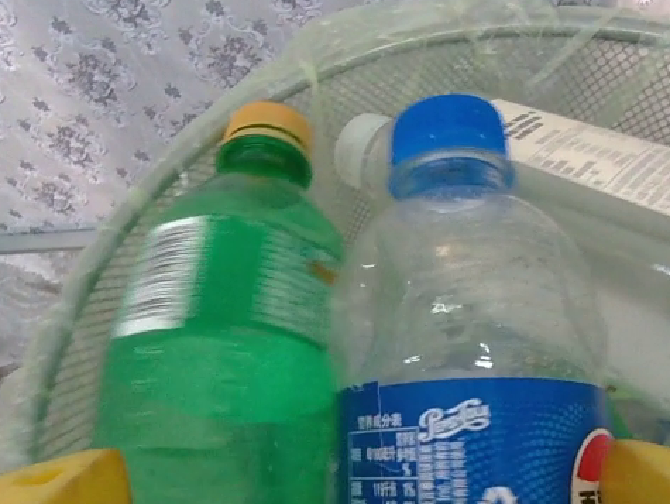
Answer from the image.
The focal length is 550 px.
What depth does the camera see the spot at (x=6, y=477) at? [centimeters] Return JSON.
Answer:
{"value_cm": 8.1}
Say how much deeper the spot at (x=556, y=19) sits than the green bottle at (x=223, y=376). [centimeters] Return JSON.
Answer:
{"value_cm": 8.7}
Which lies at the greater depth: the blue-label bottle at (x=470, y=349) or the spot at (x=65, y=185)? Return JSON.
Answer:
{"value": "spot at (x=65, y=185)"}
Depth-wise, the spot at (x=23, y=429) or the spot at (x=302, y=58): which comes first? Return JSON.
Answer:
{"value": "spot at (x=23, y=429)"}
Distance of the spot at (x=528, y=45) from the lens? [centimeters] Return JSON.
Answer:
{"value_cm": 20.7}
